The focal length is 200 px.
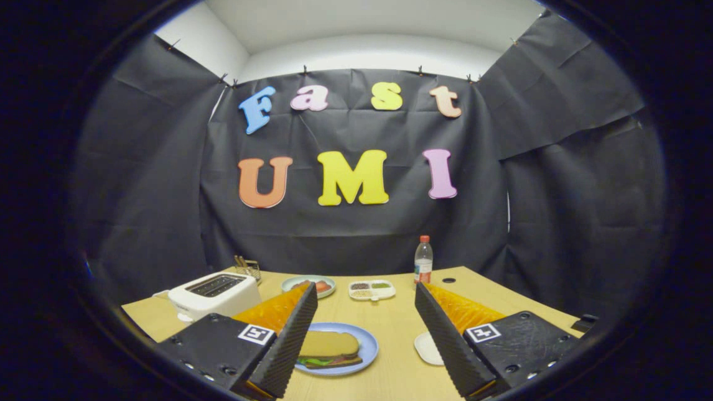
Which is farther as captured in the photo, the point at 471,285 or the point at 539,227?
the point at 539,227

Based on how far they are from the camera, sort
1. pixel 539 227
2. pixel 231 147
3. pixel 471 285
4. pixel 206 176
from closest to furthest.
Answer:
pixel 471 285
pixel 539 227
pixel 206 176
pixel 231 147

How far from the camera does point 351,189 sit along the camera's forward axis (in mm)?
1015

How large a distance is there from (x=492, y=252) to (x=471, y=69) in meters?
1.47

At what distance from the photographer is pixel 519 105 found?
0.66 meters

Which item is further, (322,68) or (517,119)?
(322,68)

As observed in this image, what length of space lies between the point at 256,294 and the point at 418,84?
56.15 inches

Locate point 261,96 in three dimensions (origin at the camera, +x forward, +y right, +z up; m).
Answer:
(1.057, -0.657, 0.791)

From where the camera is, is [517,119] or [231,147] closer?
[517,119]

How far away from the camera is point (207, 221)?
0.93 meters

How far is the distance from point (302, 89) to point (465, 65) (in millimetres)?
1209

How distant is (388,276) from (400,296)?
0.22 meters

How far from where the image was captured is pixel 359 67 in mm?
1062

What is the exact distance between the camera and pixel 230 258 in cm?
93.6

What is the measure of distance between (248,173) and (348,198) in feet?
1.96

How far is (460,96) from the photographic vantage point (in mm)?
992

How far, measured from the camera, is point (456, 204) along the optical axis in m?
0.98

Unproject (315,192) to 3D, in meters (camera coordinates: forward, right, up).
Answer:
(1.012, -0.212, 0.047)

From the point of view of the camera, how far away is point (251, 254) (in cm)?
93.5

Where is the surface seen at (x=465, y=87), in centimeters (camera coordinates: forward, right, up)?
(98.4, 71.1, 87.9)

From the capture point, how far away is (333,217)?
0.99 metres

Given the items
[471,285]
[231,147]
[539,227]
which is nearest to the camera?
[471,285]

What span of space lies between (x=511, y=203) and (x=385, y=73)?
120.6cm
